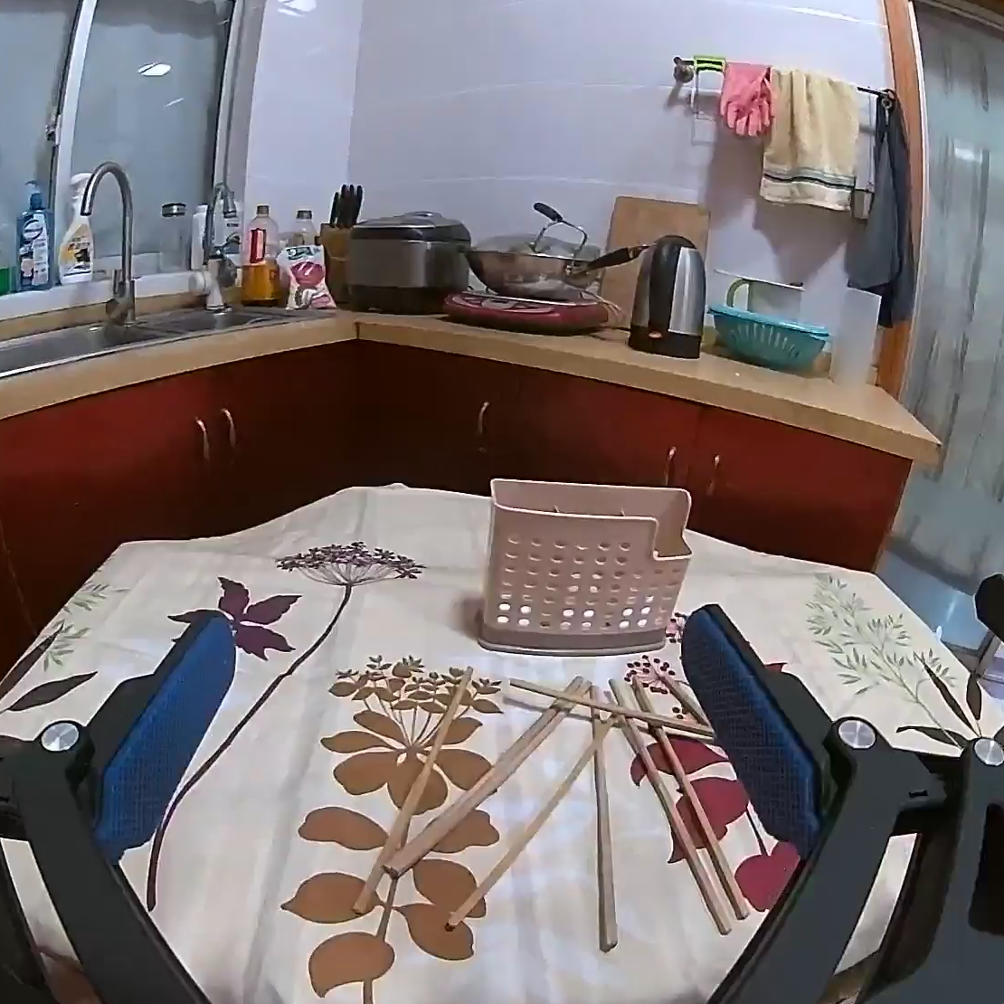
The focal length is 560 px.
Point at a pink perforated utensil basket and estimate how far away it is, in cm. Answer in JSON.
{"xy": [584, 563], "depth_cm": 45.0}
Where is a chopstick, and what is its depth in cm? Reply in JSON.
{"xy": [519, 751], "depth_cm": 37.3}
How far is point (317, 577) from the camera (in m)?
0.57
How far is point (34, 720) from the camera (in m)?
0.32
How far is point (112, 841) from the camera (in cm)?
5.6
